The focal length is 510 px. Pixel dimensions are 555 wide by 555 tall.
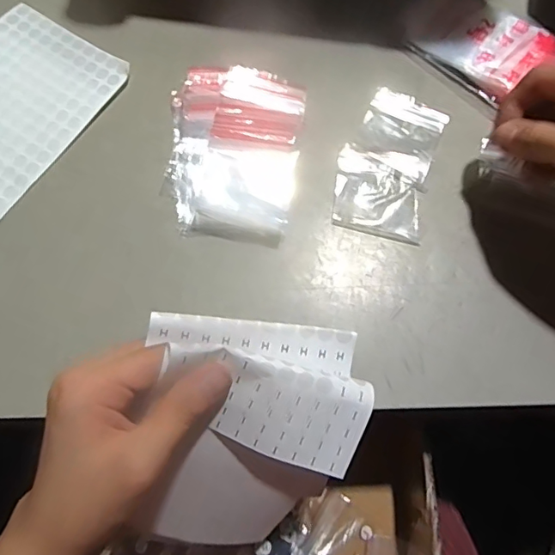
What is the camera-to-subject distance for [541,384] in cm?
32.7

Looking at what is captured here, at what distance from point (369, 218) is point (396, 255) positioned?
3.2 cm

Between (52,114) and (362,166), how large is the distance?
24.1 centimetres

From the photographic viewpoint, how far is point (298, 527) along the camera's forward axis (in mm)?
422

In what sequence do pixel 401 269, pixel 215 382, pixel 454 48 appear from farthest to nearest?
pixel 454 48 → pixel 401 269 → pixel 215 382

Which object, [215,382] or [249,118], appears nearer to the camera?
[215,382]

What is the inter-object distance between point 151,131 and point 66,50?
0.109m

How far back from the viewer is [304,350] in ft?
0.991

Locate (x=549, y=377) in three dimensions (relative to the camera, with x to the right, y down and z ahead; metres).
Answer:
(0.170, 0.062, 0.328)

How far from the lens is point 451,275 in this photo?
349 mm

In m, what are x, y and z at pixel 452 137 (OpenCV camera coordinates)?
(0.131, -0.106, 0.377)

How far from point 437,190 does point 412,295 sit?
8.1 centimetres

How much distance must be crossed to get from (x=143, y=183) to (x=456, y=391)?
25.4 cm

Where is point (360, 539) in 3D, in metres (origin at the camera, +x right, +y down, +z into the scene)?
(0.067, 0.212, 0.430)

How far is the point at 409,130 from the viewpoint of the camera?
1.254 feet

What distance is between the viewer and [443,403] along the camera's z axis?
323mm

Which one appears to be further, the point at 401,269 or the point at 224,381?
the point at 401,269

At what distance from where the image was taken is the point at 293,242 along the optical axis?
1.158 feet

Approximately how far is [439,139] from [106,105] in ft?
0.840

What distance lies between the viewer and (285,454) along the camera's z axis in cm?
30.2

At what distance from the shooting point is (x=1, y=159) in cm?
36.6

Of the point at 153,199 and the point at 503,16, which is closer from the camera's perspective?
the point at 153,199

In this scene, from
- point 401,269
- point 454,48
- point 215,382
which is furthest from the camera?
point 454,48
